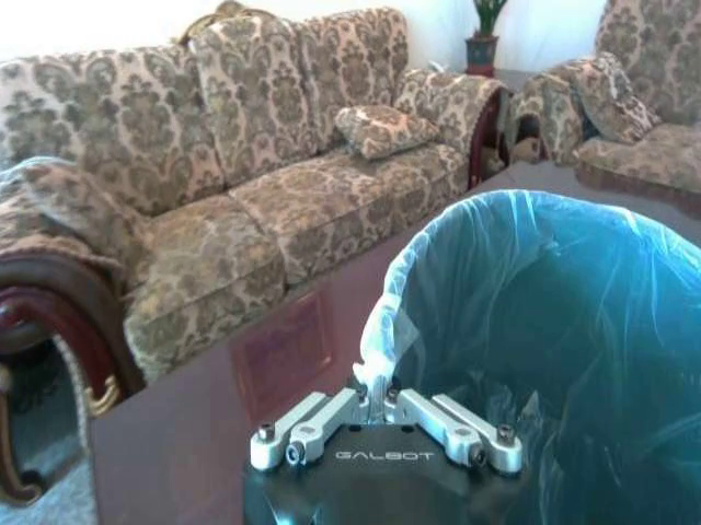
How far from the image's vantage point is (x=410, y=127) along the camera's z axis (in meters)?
1.831

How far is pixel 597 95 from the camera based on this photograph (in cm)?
176.4

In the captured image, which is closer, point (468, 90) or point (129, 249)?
point (129, 249)

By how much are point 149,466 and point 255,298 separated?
26.79 inches

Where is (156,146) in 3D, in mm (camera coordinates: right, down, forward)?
(-859, -392, 1525)

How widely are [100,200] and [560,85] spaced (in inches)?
80.68

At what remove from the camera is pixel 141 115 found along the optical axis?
148.9 centimetres

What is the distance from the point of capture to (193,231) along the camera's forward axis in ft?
4.592

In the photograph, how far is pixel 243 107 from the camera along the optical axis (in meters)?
1.718

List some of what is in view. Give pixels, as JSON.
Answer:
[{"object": "translucent liner bag", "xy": [386, 318]}]

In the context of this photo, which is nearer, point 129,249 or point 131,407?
point 131,407

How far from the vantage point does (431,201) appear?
172.1 cm

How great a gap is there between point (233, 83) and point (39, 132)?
75.4 cm

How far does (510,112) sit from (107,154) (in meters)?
1.943

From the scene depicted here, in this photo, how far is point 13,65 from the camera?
1271 mm

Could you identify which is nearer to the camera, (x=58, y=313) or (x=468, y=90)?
(x=58, y=313)

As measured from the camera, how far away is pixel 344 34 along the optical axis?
1.983 metres

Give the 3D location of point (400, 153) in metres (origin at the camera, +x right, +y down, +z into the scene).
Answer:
(0.227, -0.434, 1.813)
